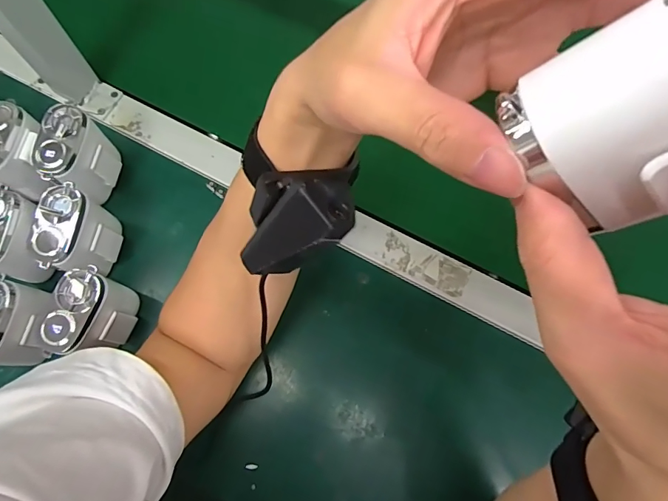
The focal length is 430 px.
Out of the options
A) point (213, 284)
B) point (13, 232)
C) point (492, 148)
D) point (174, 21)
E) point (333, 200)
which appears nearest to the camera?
point (492, 148)

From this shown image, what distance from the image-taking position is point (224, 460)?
1.198ft

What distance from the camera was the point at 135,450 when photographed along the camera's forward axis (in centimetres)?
22.2

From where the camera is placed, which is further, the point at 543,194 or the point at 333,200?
the point at 333,200

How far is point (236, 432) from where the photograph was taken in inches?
14.70

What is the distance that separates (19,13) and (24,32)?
20 millimetres

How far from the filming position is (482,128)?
130 mm

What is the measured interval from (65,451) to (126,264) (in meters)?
0.243

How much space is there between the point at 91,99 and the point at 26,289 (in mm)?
238

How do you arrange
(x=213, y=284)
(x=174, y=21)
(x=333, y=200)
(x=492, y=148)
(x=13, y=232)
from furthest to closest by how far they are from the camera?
(x=174, y=21)
(x=13, y=232)
(x=213, y=284)
(x=333, y=200)
(x=492, y=148)

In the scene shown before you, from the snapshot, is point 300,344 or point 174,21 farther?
point 174,21

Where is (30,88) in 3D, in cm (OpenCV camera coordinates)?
(-34.0, -18.2, 45.2)

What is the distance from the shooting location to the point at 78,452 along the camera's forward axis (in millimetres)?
196

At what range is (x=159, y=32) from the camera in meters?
0.592

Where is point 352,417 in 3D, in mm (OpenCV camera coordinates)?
(16, 151, 389)

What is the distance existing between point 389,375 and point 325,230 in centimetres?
25.1

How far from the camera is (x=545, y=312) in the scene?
13.9 centimetres

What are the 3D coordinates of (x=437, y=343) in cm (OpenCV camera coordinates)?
(9.6, 8.8, 41.3)

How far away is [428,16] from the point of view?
140mm

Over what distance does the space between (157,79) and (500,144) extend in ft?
2.045

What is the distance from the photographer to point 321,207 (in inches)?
7.51

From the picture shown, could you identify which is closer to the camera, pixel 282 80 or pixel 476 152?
pixel 476 152

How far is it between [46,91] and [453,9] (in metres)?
0.488
